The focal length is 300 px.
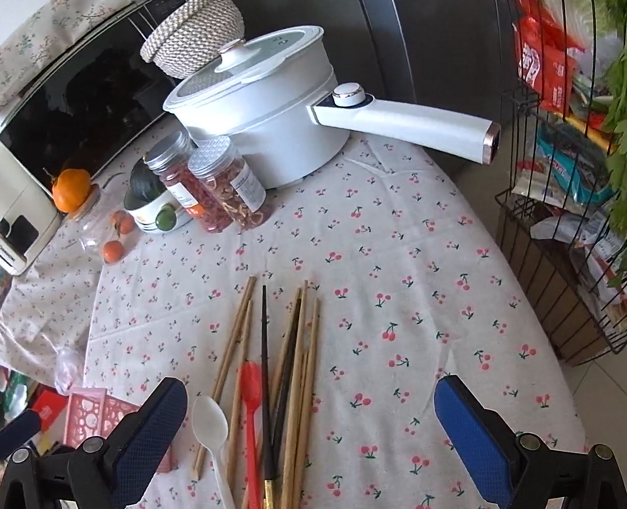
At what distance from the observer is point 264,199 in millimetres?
380

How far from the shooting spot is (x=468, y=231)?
0.940ft

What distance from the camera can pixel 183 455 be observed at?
24.1cm

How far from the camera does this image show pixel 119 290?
42.8 cm

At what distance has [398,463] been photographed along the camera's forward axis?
0.609 ft

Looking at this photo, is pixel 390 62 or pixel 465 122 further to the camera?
pixel 390 62

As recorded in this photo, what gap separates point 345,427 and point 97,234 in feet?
1.646

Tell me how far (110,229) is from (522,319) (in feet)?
2.031

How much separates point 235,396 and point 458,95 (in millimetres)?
669

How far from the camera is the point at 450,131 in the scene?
0.238 m

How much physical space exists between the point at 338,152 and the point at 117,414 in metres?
0.423

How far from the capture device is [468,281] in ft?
0.841

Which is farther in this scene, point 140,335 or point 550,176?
point 140,335

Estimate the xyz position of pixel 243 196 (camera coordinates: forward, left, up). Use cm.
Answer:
(35.1, 8.3, 7.1)

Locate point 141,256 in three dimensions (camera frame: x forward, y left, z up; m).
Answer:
(0.453, 0.287, 0.005)

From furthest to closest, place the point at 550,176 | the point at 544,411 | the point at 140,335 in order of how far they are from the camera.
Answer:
the point at 140,335, the point at 550,176, the point at 544,411

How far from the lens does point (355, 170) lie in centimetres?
39.4

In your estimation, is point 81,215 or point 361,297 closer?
point 361,297

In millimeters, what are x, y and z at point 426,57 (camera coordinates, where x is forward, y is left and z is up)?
(432, -196, 358)

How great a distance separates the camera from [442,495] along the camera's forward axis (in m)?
0.156

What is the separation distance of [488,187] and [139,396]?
0.831 metres

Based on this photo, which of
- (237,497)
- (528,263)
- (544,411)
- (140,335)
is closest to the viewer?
(544,411)

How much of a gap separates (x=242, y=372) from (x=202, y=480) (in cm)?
12.2
